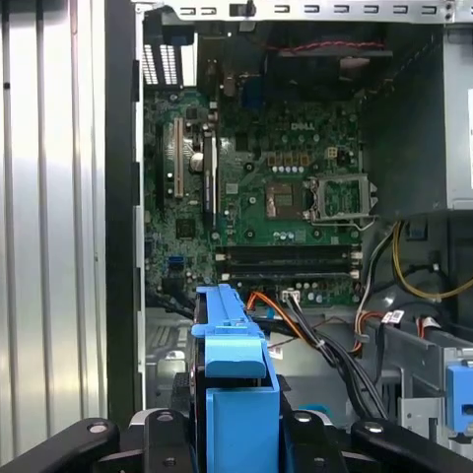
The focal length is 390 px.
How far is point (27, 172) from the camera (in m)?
0.45
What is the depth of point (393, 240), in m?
0.42
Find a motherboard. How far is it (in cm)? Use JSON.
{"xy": [257, 194], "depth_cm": 43.7}
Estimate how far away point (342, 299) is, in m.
0.44
